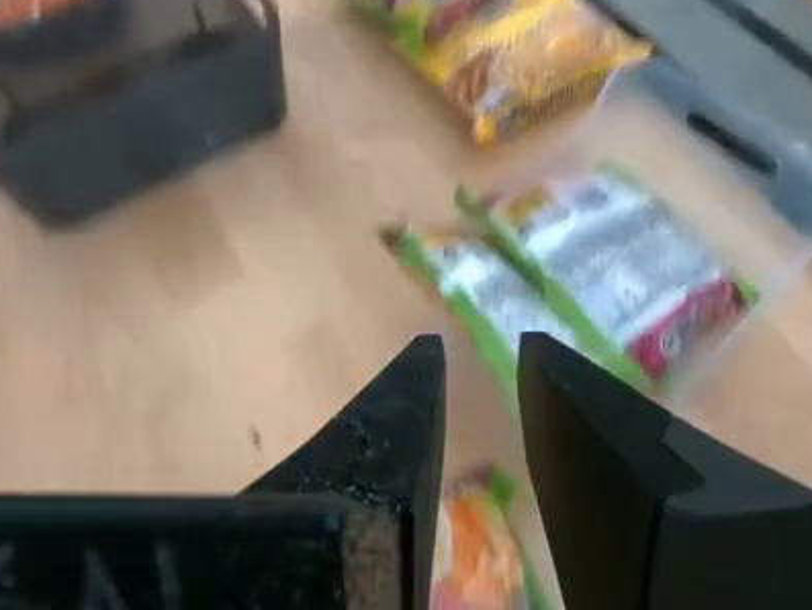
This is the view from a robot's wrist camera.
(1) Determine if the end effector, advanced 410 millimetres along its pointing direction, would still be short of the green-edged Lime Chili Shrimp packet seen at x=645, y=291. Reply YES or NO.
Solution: NO
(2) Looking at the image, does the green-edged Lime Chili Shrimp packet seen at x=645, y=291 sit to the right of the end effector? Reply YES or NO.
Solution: YES
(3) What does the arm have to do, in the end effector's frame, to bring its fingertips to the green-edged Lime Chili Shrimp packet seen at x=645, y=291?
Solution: 92 millimetres right, then 66 millimetres down, then 172 millimetres forward
